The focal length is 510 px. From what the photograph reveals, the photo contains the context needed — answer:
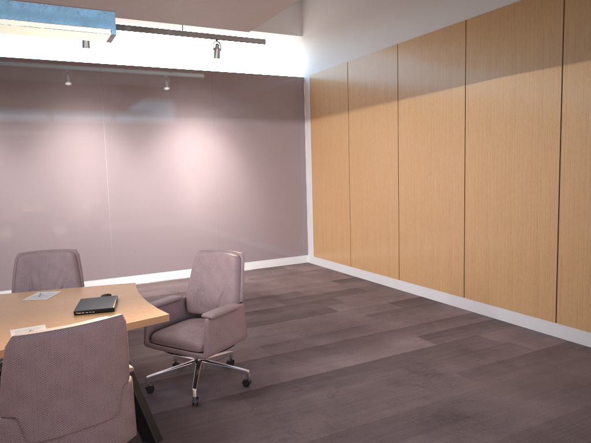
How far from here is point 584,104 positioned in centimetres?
421

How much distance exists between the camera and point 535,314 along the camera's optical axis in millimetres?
4763

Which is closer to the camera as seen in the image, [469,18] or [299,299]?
[469,18]

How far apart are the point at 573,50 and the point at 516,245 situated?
1.79m

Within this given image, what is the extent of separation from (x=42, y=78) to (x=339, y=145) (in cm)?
405

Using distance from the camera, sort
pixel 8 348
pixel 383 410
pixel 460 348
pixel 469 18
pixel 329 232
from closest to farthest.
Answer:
pixel 8 348
pixel 383 410
pixel 460 348
pixel 469 18
pixel 329 232

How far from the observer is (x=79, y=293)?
353 centimetres

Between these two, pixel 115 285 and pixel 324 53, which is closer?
pixel 115 285

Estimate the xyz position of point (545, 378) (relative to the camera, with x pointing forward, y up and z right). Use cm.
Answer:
(373, -114, 182)

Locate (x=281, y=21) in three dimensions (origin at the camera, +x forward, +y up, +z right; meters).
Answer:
(8.04, 3.14, -0.21)

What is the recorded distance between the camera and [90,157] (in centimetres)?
687

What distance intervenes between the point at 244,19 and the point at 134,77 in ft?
8.21

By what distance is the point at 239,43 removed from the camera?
807cm

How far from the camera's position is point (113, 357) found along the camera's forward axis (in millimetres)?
2272

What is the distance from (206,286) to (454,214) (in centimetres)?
298

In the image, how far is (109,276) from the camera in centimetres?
711

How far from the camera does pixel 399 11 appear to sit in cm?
615

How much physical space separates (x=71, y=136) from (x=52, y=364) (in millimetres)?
5336

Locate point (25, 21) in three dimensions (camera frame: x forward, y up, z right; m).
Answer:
(2.85, 1.12, -1.50)

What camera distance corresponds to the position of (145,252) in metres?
7.31

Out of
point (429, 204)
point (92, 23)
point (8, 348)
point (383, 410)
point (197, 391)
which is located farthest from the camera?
point (429, 204)

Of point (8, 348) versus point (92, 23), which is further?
point (92, 23)

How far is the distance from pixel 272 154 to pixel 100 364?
243 inches
